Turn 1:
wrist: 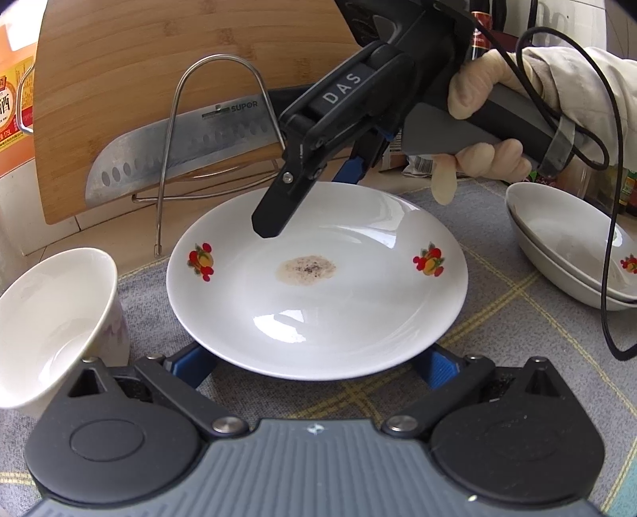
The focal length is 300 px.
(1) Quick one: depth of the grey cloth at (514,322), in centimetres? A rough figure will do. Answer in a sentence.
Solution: The camera depth at the grey cloth at (514,322) is 16 cm.
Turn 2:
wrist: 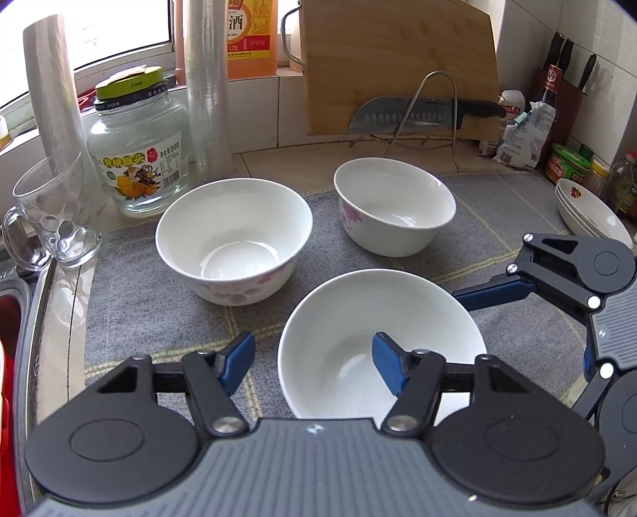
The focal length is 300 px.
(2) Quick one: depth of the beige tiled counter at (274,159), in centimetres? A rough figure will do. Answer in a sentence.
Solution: From where the picture was taken, the beige tiled counter at (274,159) is about 38 cm away.
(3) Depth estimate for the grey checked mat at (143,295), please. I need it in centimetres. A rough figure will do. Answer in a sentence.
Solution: The depth of the grey checked mat at (143,295) is 21 cm.
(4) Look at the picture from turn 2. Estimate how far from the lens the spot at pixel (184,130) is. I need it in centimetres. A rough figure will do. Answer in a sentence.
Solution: The spot at pixel (184,130) appears at a camera distance of 27 cm.
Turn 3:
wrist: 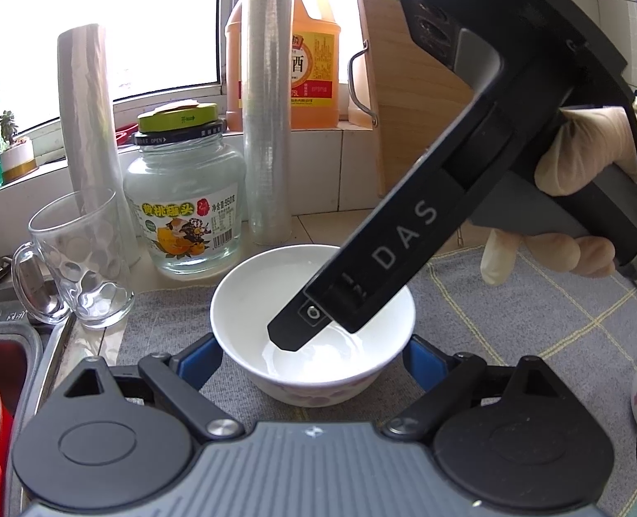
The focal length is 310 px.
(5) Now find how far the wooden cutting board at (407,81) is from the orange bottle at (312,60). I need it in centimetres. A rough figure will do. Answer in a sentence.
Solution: distance from the orange bottle at (312,60) to the wooden cutting board at (407,81) is roughly 11 cm
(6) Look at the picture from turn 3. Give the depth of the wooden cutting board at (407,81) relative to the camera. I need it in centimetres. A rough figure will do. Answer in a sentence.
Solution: Relative to the camera, the wooden cutting board at (407,81) sits at a depth of 28 cm.
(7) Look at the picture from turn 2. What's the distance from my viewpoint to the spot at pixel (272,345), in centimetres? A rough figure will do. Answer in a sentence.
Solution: The z-distance from the camera to the spot at pixel (272,345) is 19 cm.
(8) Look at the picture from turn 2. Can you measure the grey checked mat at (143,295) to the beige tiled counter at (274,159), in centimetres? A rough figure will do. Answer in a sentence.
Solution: A straight line from the grey checked mat at (143,295) to the beige tiled counter at (274,159) would be 25 cm long.
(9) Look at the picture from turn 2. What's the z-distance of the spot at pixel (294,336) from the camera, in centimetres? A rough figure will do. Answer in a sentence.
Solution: From the look of it, the spot at pixel (294,336) is 15 cm from the camera.
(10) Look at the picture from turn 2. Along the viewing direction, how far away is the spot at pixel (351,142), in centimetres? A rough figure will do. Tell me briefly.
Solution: The spot at pixel (351,142) sits 42 cm from the camera.
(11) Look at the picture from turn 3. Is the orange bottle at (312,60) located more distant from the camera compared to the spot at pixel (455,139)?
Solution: Yep
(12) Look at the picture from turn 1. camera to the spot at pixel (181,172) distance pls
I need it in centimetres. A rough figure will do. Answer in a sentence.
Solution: The distance from the camera to the spot at pixel (181,172) is 22 cm.
